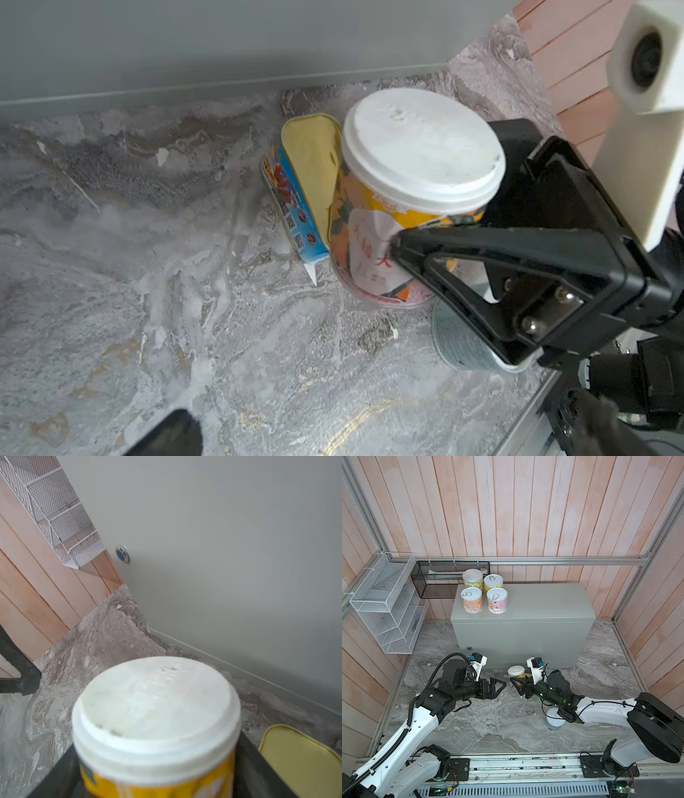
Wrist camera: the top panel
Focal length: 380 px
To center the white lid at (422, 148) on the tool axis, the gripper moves 1.6 cm to the right and 4.1 cm up.
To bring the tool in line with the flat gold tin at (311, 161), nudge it left.
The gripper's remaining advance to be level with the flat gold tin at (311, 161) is 20.3 cm.
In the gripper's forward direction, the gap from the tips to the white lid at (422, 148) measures 7.6 cm.
